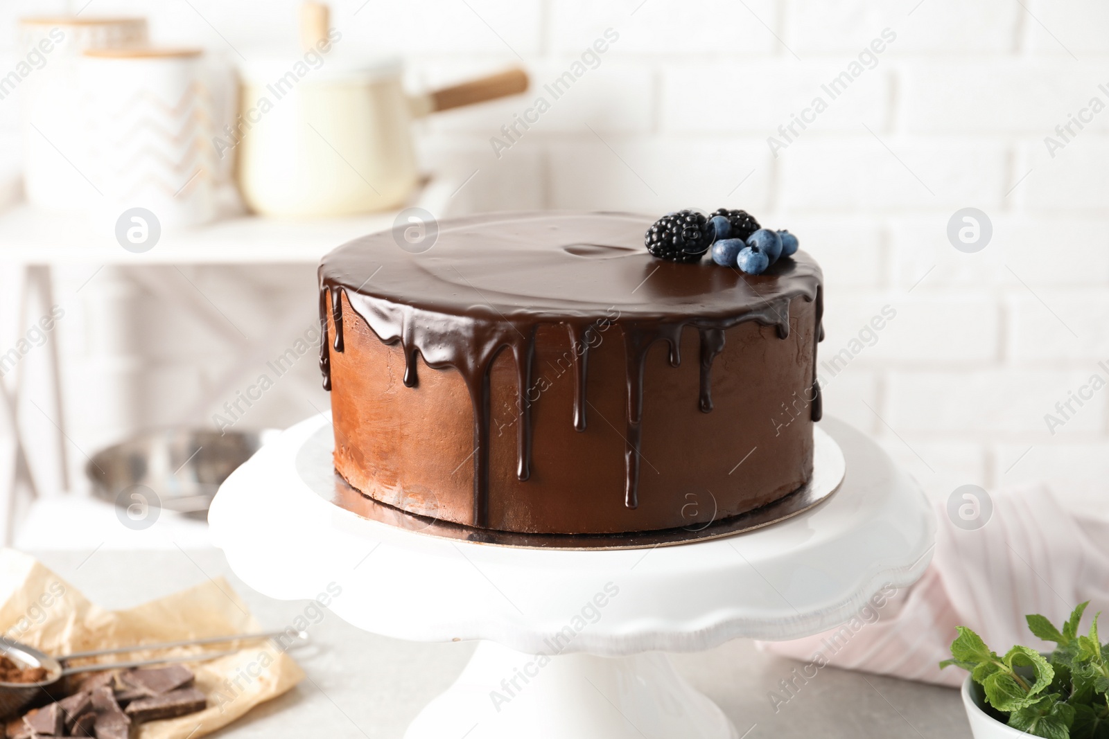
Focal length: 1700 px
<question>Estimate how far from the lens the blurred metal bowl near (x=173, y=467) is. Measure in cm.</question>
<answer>~161.5 cm</answer>
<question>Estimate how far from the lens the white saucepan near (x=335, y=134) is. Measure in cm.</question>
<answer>~144.9 cm</answer>
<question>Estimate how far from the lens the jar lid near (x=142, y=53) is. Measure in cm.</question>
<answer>~139.9 cm</answer>
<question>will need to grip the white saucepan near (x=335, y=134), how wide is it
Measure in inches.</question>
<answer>~5.5 in</answer>
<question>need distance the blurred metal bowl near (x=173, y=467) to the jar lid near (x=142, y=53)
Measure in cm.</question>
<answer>~41.5 cm</answer>
